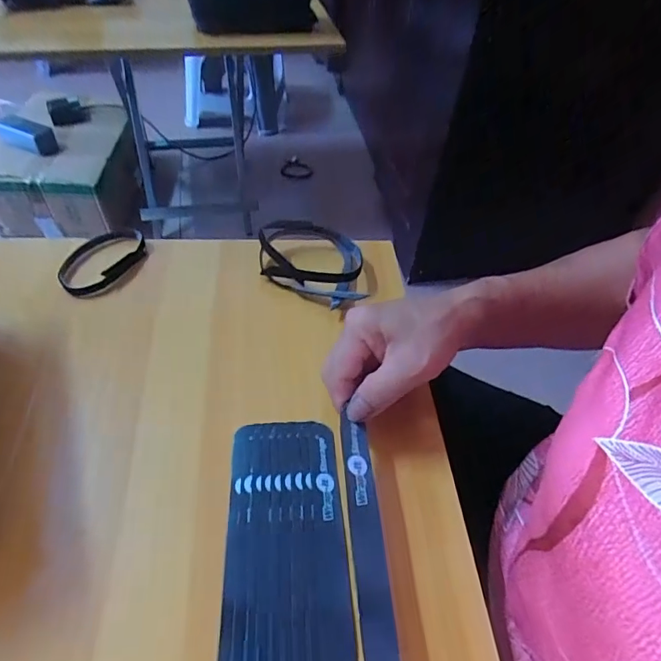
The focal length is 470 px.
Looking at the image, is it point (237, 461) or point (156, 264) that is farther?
point (156, 264)

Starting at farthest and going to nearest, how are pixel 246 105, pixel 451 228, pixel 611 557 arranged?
pixel 246 105
pixel 451 228
pixel 611 557

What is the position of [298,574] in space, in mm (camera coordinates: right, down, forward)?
(-20, 148, 289)

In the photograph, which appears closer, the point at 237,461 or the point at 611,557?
the point at 611,557

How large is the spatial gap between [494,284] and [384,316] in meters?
0.087

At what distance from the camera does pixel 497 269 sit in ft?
3.835

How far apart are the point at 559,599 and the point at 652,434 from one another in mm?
91

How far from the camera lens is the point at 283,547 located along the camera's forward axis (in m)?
0.295

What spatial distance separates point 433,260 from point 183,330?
76.4 cm

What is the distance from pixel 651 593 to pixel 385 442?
0.173m

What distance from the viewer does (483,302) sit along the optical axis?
0.323 meters

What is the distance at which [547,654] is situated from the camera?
24.3 cm

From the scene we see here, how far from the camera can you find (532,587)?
25.7cm

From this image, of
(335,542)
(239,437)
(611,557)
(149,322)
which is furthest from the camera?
(149,322)

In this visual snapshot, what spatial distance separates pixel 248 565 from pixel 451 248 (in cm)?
92.8

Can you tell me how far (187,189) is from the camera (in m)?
1.254

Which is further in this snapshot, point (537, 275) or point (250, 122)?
point (250, 122)

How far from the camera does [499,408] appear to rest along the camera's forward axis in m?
0.487

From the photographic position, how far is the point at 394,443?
1.109 ft

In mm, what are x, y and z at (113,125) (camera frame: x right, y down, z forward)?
(-594, -561, 1268)

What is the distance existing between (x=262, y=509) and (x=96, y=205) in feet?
3.335

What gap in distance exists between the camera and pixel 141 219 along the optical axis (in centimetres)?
114.6

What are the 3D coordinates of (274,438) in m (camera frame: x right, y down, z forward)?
(-0.040, 0.076, 0.330)
